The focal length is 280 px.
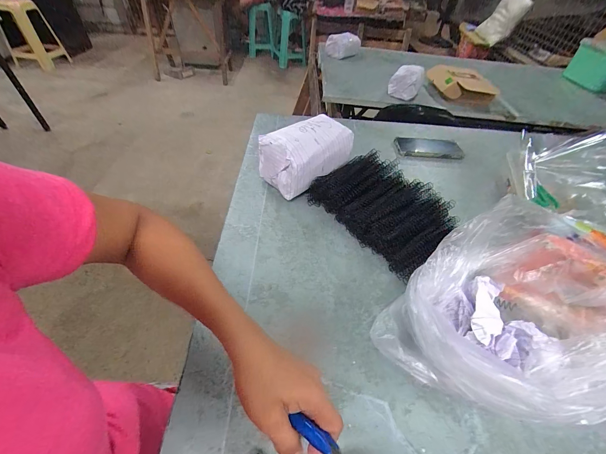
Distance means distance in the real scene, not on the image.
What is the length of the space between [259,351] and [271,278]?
0.187 metres

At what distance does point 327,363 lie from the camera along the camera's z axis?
34.9 centimetres

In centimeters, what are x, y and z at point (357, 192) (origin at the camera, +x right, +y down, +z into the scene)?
(10.3, -6.6, 52.2)

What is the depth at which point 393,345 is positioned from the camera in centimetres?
35.7

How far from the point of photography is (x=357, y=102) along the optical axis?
4.397 feet

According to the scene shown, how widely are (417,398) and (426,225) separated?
0.267m

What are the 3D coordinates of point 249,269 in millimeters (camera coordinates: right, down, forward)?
(-85, 69, 444)

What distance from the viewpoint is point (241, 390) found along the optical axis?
0.227 m

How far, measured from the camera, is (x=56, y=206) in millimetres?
220

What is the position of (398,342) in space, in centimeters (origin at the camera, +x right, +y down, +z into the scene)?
(12.2, 14.9, 35.5)

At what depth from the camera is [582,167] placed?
59.9cm

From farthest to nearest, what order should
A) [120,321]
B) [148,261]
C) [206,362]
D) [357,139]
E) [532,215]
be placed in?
[120,321], [357,139], [532,215], [206,362], [148,261]

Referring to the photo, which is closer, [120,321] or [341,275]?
[341,275]

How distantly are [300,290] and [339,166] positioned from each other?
286 millimetres

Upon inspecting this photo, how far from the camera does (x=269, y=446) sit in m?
0.290

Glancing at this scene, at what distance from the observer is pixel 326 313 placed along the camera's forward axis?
0.398 m

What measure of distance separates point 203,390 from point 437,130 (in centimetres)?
88.2

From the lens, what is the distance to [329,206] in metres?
0.532

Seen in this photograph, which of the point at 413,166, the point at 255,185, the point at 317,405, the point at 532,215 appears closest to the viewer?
the point at 317,405

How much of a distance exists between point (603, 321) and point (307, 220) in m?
0.427

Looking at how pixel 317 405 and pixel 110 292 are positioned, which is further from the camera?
pixel 110 292

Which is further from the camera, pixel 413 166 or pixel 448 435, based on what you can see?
pixel 413 166

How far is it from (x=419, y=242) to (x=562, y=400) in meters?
0.259
